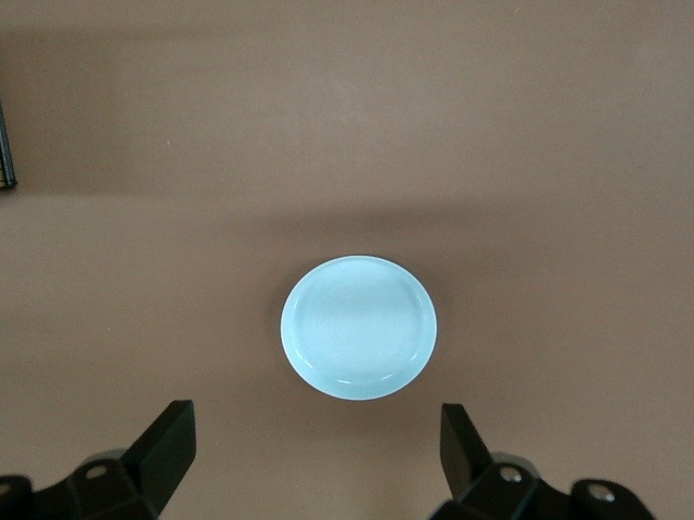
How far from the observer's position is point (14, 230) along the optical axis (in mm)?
492

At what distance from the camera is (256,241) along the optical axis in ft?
1.611

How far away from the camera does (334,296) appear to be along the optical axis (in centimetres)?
50.4

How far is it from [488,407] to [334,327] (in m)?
0.227

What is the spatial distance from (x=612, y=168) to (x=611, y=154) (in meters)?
0.016

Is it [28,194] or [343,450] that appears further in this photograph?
[343,450]

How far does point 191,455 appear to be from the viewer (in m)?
0.149

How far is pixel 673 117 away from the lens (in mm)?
450

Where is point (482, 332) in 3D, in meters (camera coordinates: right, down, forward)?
(0.162, 0.087, 0.515)

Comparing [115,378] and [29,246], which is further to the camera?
[115,378]

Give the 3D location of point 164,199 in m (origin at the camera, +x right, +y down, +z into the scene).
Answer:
(-0.213, -0.071, 0.480)

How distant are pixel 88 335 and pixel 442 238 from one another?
454 mm

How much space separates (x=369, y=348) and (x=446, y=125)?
0.276 m

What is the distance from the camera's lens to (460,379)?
0.532 metres

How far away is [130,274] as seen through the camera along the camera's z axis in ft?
1.650

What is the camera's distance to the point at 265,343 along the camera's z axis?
20.60 inches

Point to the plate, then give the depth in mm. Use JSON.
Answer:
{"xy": [359, 326], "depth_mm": 513}

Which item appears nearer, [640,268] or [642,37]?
[642,37]
